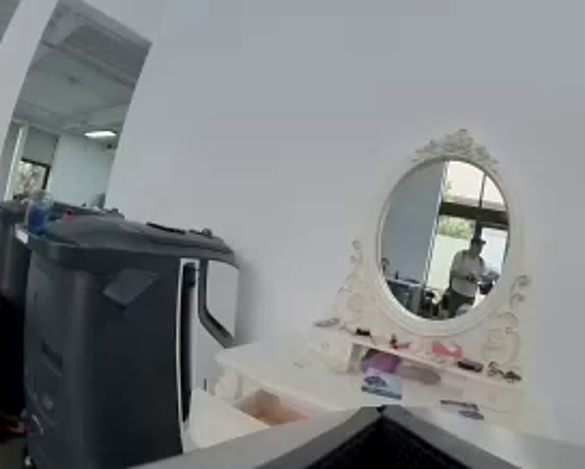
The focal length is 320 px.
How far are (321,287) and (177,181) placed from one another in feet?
3.379

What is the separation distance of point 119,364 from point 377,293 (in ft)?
2.689

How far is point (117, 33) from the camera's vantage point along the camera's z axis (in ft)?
7.138

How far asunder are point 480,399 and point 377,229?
2.137 ft

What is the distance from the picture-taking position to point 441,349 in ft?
2.753

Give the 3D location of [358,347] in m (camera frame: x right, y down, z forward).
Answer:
(0.206, 0.374, 1.015)

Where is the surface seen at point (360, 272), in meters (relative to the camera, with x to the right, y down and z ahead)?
(0.235, 0.133, 1.118)

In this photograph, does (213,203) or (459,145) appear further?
(213,203)

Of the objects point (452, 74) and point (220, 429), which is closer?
point (220, 429)

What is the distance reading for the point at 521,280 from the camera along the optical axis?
81.5cm

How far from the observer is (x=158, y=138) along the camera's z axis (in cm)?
194.8

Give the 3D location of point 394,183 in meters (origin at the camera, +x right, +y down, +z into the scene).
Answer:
(0.349, -0.181, 1.085)

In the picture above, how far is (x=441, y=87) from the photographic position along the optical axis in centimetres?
103.2

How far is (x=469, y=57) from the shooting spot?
0.986 meters

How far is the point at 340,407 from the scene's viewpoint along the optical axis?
0.711 metres

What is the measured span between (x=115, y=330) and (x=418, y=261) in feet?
3.083

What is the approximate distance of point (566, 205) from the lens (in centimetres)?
76.3

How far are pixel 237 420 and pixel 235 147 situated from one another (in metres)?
1.203

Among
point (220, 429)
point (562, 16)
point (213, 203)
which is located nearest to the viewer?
point (220, 429)

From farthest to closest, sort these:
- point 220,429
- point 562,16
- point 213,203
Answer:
1. point 213,203
2. point 562,16
3. point 220,429

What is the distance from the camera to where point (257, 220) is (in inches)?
55.67

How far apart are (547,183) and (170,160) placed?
5.904ft
